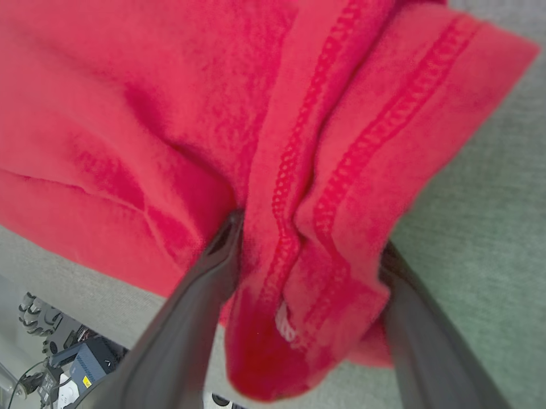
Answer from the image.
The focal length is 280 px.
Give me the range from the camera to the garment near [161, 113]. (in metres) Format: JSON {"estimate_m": 0.102}
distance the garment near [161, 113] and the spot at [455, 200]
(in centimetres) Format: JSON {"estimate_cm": 10.0}
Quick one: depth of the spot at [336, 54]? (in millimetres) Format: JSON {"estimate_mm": 70}
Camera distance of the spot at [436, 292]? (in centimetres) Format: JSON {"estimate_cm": 8.1}
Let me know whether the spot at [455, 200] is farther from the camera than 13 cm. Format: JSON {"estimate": false}
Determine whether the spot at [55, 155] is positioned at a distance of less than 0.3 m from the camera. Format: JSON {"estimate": true}
